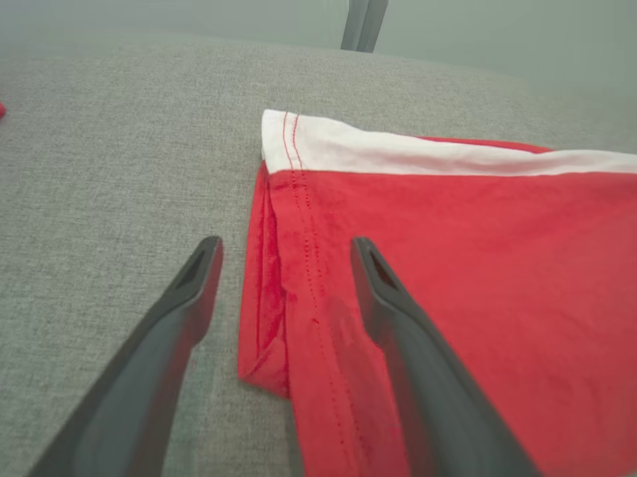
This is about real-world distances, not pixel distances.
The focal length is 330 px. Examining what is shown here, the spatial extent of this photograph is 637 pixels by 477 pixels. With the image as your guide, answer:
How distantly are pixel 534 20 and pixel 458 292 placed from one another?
27.66 inches

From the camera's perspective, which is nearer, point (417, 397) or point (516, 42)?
point (417, 397)

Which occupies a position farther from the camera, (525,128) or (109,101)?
(525,128)

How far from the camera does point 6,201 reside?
0.131m

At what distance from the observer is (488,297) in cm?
14.7

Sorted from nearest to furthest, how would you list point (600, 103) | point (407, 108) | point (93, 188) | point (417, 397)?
point (417, 397)
point (93, 188)
point (407, 108)
point (600, 103)

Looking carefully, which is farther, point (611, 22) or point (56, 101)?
point (611, 22)

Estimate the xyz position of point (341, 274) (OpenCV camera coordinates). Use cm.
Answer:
(1.0, 1.5, 14.1)

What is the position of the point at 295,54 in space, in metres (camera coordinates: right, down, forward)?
(-0.020, -0.166, 0.282)

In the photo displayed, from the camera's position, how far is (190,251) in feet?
0.445

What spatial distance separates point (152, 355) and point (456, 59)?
755mm

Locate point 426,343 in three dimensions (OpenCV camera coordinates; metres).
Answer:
(0.023, 0.022, 0.072)

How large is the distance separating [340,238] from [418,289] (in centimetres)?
3.9

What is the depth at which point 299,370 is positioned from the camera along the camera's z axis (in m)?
0.114

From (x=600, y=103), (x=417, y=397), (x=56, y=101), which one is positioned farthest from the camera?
(x=600, y=103)

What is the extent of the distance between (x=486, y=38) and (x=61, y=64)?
696mm

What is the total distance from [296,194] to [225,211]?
3.5 centimetres

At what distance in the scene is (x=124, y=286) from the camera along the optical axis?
12.1 cm

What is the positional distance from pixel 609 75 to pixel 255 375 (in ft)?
3.088

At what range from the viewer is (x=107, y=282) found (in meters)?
0.120

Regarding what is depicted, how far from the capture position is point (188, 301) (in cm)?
7.5

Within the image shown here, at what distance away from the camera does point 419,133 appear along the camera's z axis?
218 mm

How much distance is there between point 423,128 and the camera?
223 millimetres
